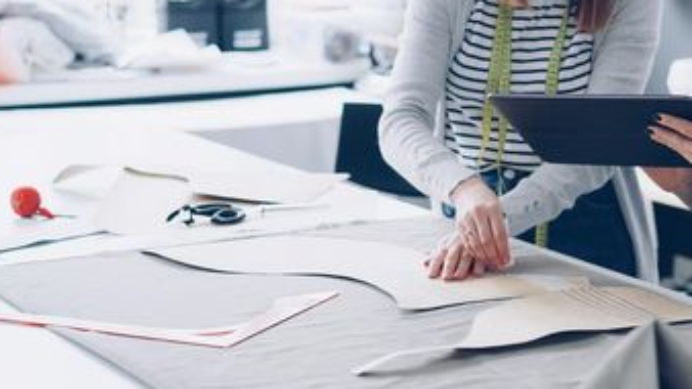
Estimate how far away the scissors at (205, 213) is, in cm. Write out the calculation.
Opposite edges: (166, 215), (246, 217)
Physical size parallel to the image plane: about 11.6 cm
Size in the image = sqrt((246 - 166)^2 + (217 - 215)^2) = 80 px
Focal length: about 1590 px
Distance from the camera = focal length * physical size / size in the image = 1590 * 11.6 / 80 = 230.6 cm
